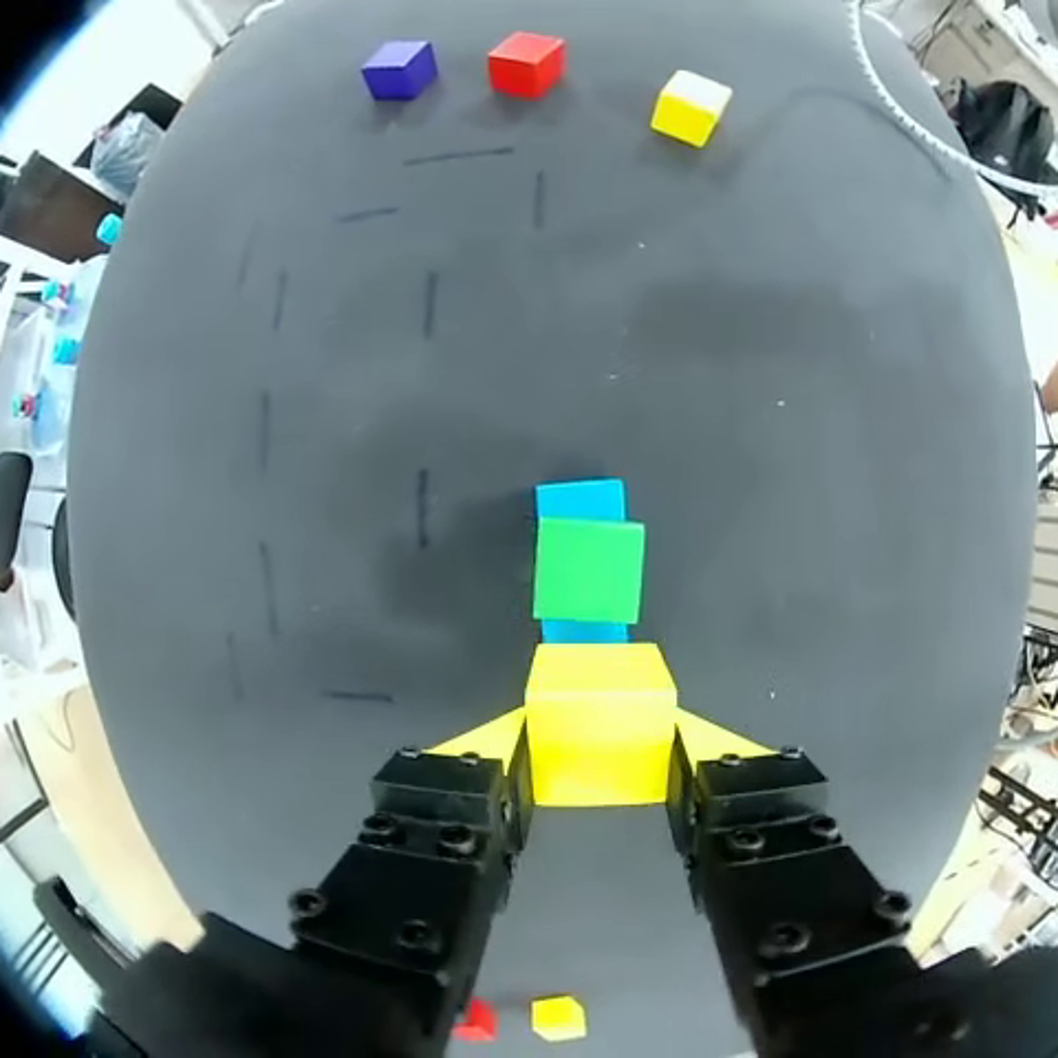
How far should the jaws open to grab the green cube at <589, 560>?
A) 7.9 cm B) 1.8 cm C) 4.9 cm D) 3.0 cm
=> D
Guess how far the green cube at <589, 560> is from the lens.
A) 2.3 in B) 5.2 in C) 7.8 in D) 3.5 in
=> B
